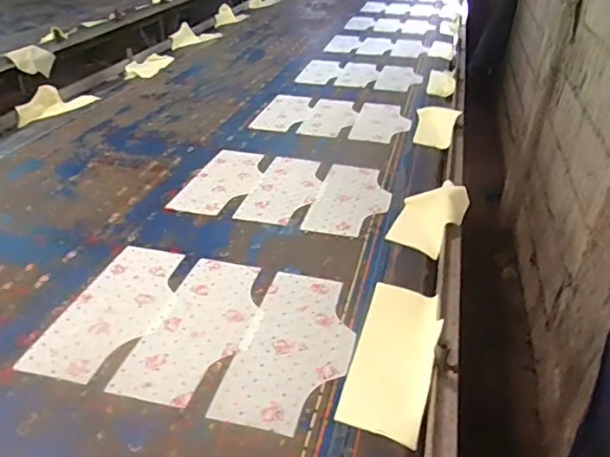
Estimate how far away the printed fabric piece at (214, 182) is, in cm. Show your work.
Edges: (165, 208), (263, 155)
Real span ≈ 26.8 cm
Span in pixels = √((263 − 165)² + (208 − 155)²) = 111 px
Focal length ≈ 520 px
Depth = focal length × real span ÷ span in pixels = 520 × 26.8 ÷ 111 = 125.5 cm
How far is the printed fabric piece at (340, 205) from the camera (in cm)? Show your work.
Edges: (310, 206), (389, 206)
Real span ≈ 18.3 cm
Span in pixels = 389 − 310 = 79 px
Depth = focal length × real span ÷ span in pixels = 520 × 18.3 ÷ 79 = 120.5 cm
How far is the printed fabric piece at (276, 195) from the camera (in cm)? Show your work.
Edges: (232, 217), (319, 162)
Real span ≈ 24.2 cm
Span in pixels = √((319 − 232)² + (217 − 162)²) = 103 px
Depth = focal length × real span ÷ span in pixels = 520 × 24.2 ÷ 103 = 122.2 cm
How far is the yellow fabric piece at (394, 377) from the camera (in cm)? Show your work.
Edges: (411, 290), (374, 434)
Real span ≈ 22.3 cm
Span in pixels = √((411 − 374)² + (434 − 290)²) = 149 px
Depth = focal length × real span ÷ span in pixels = 520 × 22.3 ÷ 149 = 77.8 cm
